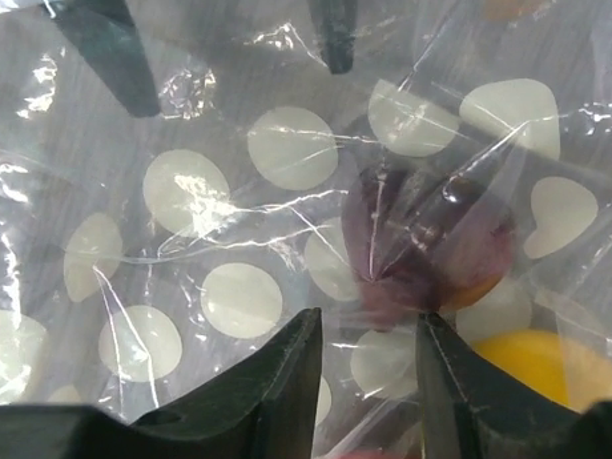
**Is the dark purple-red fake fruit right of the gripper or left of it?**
That's right.

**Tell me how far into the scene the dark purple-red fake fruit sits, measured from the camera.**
It's about 6 in away.

